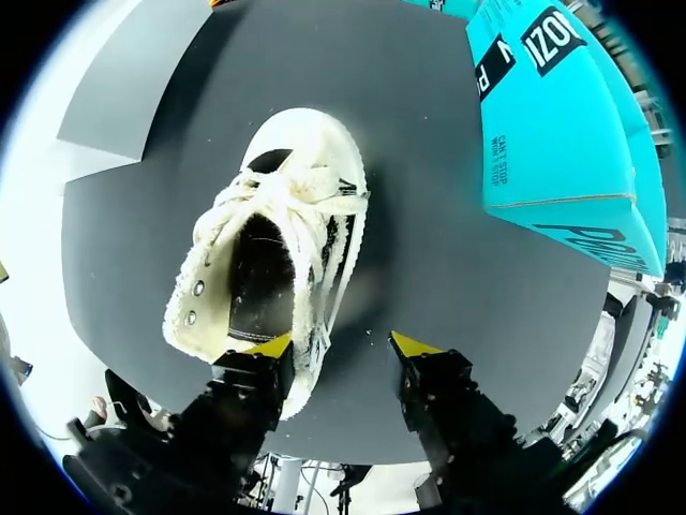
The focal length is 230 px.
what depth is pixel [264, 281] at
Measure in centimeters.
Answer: approx. 12.3 centimeters
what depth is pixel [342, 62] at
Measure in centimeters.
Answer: approx. 16.9 centimeters
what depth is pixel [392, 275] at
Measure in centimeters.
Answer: approx. 19.1 centimeters
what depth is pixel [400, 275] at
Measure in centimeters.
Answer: approx. 19.1 centimeters
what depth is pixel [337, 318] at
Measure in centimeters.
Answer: approx. 19.5 centimeters
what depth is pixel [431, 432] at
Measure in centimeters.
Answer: approx. 5.0 centimeters
